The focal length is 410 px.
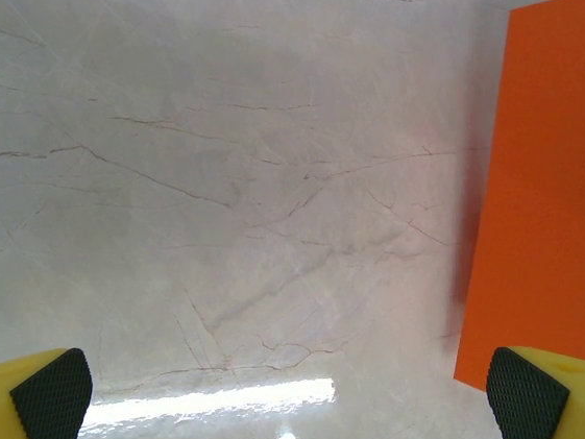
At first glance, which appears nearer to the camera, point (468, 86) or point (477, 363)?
point (477, 363)

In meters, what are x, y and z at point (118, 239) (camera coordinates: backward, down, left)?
(-0.151, 0.007, 0.065)

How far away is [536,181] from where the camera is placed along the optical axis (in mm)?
197

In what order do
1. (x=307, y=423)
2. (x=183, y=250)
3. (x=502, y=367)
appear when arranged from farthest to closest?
(x=307, y=423) > (x=183, y=250) > (x=502, y=367)

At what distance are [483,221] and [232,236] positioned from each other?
0.127 metres

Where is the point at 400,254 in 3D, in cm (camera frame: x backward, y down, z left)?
(-21.1, 1.8, -5.5)

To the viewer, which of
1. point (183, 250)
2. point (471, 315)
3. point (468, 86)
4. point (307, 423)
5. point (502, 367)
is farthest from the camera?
point (468, 86)

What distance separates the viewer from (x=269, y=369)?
179 mm

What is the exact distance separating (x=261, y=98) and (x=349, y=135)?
4.7cm

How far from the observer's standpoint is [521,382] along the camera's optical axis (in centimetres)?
8.2

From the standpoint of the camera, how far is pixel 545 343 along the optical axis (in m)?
0.188

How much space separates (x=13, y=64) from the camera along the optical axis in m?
0.135

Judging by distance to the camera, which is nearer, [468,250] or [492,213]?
[492,213]

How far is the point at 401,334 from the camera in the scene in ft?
0.694

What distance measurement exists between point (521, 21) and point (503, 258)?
0.116 meters

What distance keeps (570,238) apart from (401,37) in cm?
12.5

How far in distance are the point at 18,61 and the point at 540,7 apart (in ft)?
0.735

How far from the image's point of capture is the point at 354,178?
0.197 m

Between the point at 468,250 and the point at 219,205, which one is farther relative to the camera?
the point at 468,250

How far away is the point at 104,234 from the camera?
14.9 cm

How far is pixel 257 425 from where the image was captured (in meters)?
0.176

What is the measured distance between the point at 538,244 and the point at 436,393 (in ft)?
0.313

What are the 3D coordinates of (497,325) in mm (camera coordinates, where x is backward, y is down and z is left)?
(-200, 52, -100)
